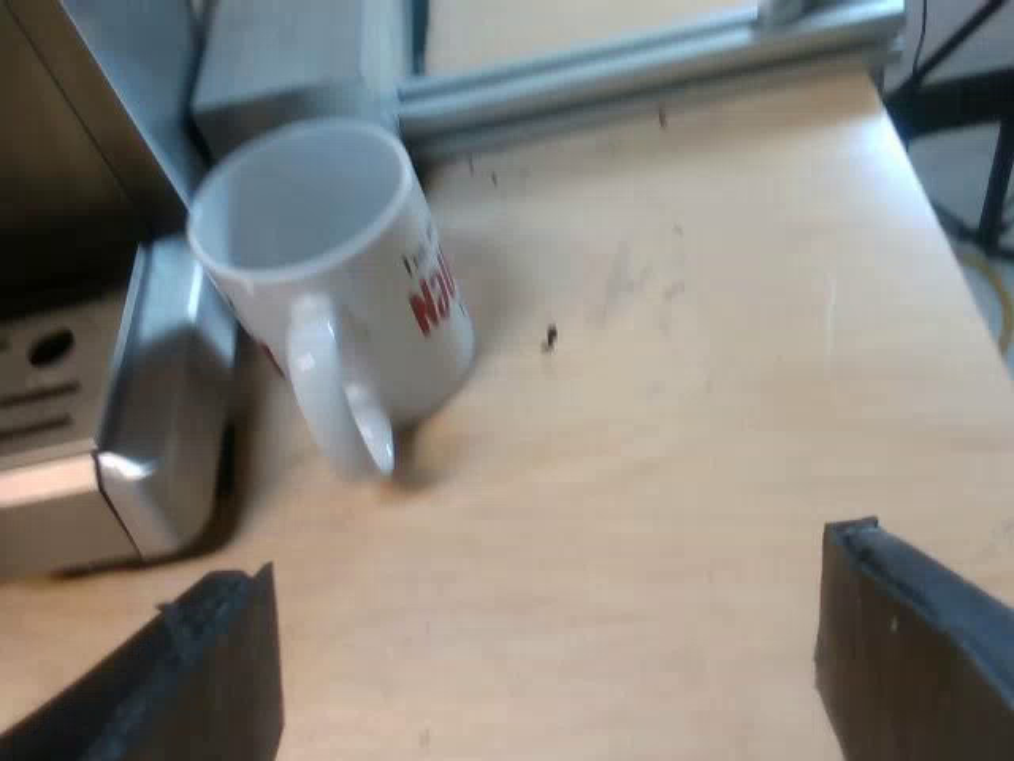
What is the true length of the white mug, not its size in pixels?
[A] 0.120 meters [B] 0.078 meters
Answer:
[A]
Tell me how wide the white mug is.
[A] 0.134 meters [B] 0.021 meters [C] 0.073 meters [D] 0.040 meters
Answer:
[C]
distance camera the white mug
[A] 0.167 meters [B] 0.577 meters [C] 0.381 meters [D] 0.252 meters
Answer:
[C]
